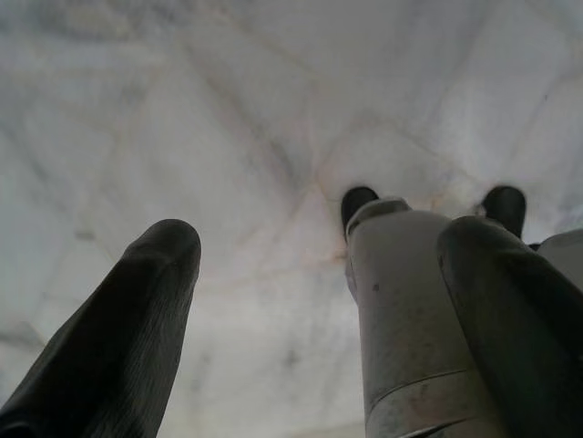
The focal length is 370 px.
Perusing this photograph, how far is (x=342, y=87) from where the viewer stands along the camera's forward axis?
1.864 feet

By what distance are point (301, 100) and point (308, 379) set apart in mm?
484

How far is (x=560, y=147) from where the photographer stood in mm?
569

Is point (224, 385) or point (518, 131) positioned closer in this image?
point (518, 131)

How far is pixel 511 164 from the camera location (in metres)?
0.58

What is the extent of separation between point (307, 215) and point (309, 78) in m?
0.22

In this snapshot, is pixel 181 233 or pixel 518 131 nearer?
pixel 181 233

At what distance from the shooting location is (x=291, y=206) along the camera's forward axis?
601 millimetres

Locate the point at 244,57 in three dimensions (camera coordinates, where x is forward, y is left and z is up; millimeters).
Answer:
(570, 76, 250)

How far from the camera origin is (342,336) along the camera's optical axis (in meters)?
0.64

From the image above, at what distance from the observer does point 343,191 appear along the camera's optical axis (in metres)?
0.59

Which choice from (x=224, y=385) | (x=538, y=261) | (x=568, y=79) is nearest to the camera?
(x=538, y=261)

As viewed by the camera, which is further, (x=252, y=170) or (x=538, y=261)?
(x=252, y=170)

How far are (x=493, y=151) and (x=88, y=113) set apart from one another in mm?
663

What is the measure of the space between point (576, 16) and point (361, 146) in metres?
0.37

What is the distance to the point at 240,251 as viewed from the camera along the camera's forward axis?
0.62 m

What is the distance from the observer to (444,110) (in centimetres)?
56.7

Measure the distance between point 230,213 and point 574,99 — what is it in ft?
1.88

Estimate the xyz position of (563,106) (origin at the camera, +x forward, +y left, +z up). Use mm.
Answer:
(560, -423, 172)

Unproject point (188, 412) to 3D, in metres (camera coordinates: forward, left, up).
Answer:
(0.679, 0.197, -0.370)

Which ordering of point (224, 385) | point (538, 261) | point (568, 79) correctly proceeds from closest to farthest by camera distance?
point (538, 261)
point (568, 79)
point (224, 385)

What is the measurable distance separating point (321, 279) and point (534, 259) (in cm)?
55.5

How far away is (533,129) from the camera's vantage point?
0.57 meters
